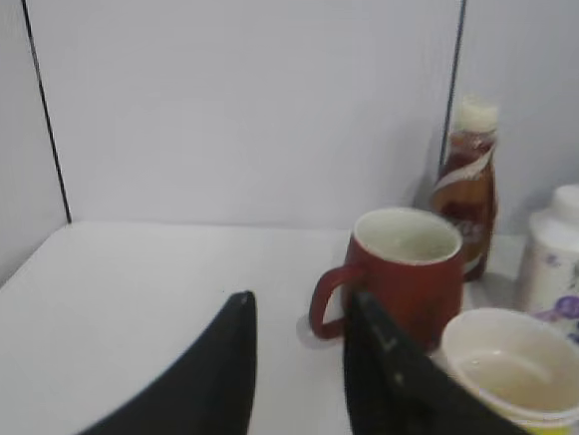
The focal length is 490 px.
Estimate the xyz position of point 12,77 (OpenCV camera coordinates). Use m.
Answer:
(-0.261, -0.132, 0.460)

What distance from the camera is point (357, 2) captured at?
0.441 metres

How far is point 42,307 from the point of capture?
1.348 ft

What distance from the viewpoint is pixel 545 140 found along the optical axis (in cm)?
49.0

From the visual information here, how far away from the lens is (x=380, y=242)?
0.392 meters

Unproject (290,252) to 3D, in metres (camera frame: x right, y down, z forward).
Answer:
(0.001, 0.035, 0.490)

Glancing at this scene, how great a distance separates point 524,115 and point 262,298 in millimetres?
310

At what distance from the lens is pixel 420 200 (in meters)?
0.524

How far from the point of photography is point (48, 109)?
0.506 meters

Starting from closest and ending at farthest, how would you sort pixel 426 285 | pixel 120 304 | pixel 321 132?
pixel 426 285 → pixel 120 304 → pixel 321 132

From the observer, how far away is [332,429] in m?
0.308

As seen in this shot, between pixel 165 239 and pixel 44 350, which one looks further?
pixel 165 239

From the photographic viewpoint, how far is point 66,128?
514 mm

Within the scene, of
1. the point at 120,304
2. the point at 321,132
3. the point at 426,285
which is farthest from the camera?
the point at 321,132

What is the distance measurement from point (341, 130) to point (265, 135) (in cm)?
7.8

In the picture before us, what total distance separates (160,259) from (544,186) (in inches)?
15.62

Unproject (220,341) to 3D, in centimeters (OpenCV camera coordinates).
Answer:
(-1.2, 2.2, 8.9)

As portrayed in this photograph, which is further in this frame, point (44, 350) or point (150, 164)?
point (150, 164)

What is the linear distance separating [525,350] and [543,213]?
12.5cm

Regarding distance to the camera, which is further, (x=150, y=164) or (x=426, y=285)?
(x=150, y=164)

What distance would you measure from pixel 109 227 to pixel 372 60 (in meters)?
0.326

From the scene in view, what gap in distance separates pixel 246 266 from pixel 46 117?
26.8 centimetres

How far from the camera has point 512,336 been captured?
281mm
